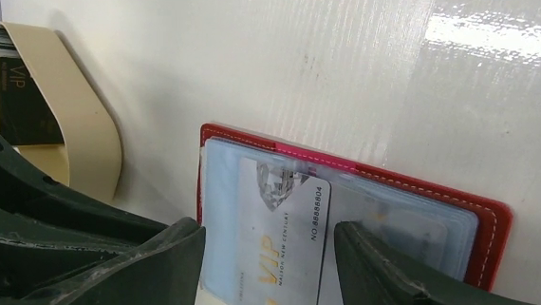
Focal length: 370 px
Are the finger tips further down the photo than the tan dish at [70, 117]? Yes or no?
Yes
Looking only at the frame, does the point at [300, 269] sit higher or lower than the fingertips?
Lower
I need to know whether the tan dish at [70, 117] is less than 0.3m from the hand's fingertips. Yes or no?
Yes
